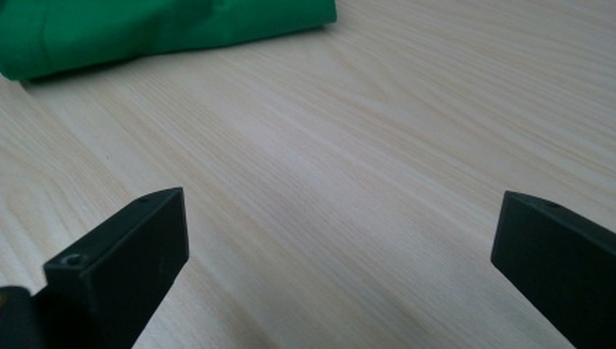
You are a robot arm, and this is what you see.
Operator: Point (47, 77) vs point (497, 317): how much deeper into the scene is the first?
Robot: 0.065m.
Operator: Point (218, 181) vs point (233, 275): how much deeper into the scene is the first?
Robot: 0.023m.
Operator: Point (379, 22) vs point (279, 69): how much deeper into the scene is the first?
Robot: 0.032m.
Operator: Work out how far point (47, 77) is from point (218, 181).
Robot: 0.131m.
